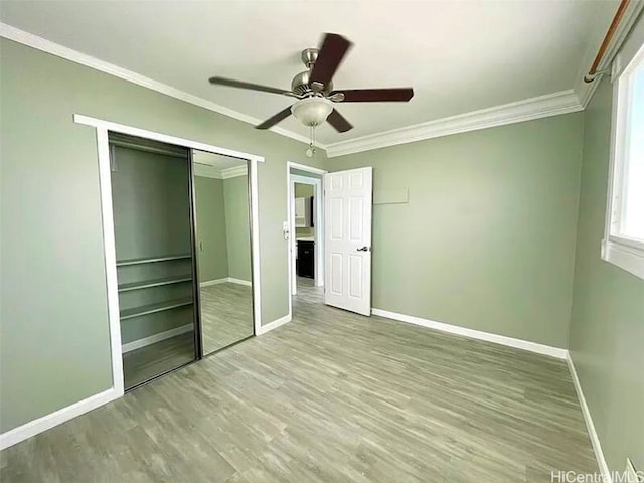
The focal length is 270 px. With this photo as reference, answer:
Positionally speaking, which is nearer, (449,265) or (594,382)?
(594,382)

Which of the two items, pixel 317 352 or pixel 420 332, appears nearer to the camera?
pixel 317 352

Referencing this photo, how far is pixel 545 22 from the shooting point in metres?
1.59

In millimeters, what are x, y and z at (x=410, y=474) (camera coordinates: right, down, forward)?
(479, 1267, 1475)

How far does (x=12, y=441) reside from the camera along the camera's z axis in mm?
1676

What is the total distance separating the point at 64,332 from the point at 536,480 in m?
3.01

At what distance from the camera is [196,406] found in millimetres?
2039

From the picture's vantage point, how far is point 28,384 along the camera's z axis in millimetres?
1743

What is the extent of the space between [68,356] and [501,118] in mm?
4329

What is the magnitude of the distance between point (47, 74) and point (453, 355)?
13.1 feet

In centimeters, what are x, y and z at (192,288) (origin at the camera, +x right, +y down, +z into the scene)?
(-132, 48, 276)

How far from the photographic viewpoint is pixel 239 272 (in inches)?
131

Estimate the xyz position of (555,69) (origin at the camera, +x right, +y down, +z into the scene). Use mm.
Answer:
(1815, -1331, 2104)

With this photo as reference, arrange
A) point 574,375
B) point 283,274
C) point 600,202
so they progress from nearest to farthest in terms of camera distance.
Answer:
1. point 600,202
2. point 574,375
3. point 283,274

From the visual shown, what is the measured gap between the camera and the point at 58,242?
1.83 meters

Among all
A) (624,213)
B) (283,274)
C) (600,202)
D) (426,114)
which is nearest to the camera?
(624,213)

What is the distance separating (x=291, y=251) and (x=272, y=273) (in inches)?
22.4

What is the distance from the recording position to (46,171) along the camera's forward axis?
1770mm

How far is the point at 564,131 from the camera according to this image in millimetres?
2568

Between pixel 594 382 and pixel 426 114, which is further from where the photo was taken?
pixel 426 114

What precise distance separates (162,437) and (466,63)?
3.35 meters

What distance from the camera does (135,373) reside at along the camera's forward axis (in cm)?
247

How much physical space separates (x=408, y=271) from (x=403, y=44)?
8.46 feet
